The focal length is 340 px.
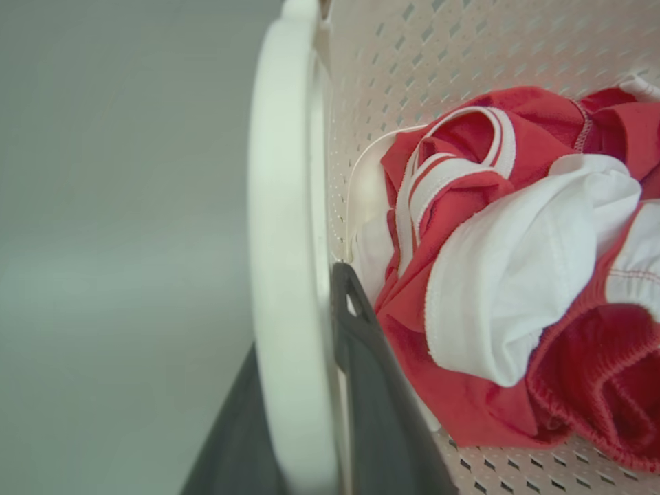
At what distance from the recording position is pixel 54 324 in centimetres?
28.3

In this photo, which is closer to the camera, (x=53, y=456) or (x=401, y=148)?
(x=401, y=148)

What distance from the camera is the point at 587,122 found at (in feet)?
0.552

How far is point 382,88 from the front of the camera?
16.6 cm

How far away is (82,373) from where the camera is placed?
27.6 cm

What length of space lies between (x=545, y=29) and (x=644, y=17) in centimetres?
4.8

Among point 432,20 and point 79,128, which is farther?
point 79,128

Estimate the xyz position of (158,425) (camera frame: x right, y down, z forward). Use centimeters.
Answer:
(-14.9, 15.5, 27.2)

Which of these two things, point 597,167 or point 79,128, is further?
point 79,128

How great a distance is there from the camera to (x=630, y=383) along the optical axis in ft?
0.436

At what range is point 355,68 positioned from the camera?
15.4 centimetres

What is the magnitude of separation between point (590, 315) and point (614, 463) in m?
0.069

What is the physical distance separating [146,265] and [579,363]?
0.313 m

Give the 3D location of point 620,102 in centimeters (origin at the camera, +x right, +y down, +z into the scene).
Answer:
(15.8, -7.9, 18.2)

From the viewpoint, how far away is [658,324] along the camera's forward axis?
0.120m

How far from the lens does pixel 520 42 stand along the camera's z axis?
0.167 m

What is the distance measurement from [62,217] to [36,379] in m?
0.151

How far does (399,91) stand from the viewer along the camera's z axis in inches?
6.74

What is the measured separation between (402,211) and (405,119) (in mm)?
62

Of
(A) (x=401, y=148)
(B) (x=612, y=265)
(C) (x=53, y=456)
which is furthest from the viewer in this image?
(C) (x=53, y=456)

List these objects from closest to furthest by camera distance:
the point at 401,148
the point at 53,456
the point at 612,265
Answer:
the point at 612,265
the point at 401,148
the point at 53,456

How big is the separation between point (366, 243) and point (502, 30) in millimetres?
120

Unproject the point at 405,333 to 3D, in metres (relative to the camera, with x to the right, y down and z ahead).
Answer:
(0.033, 0.038, 0.146)
